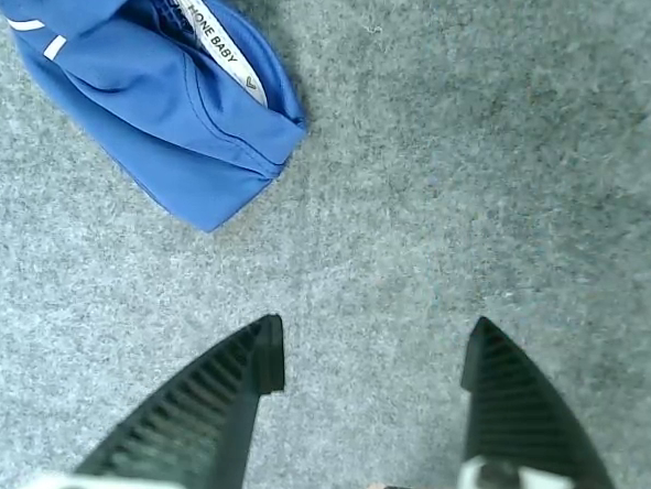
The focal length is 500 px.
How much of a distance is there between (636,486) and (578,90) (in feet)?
0.648

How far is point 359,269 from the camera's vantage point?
0.219m

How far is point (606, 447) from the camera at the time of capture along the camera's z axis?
0.808 feet

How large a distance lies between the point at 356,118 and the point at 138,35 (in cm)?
8.7

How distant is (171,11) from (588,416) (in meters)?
0.254

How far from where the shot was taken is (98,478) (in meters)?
0.077

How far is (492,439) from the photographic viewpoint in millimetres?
88

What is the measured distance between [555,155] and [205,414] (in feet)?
0.582

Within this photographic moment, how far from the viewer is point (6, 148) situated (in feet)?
0.692

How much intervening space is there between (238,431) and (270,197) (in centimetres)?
12.9

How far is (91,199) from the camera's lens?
215 millimetres

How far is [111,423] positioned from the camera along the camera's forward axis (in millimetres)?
236

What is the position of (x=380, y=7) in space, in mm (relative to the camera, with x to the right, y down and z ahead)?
(21, -92, 195)

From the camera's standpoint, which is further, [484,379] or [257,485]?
[257,485]

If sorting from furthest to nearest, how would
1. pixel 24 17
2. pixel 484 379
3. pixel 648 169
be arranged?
pixel 648 169 > pixel 24 17 > pixel 484 379

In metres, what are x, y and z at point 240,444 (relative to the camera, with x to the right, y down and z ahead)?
(-0.017, 0.040, 0.100)

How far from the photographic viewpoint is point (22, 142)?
210 millimetres

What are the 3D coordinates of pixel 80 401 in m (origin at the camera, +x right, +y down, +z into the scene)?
(-0.116, 0.075, 0.234)

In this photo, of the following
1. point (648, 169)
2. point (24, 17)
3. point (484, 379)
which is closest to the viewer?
point (484, 379)

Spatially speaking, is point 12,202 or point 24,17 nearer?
point 24,17

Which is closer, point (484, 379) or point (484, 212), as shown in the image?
point (484, 379)

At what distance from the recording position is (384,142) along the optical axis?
0.207 meters

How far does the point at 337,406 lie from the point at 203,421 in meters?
0.151
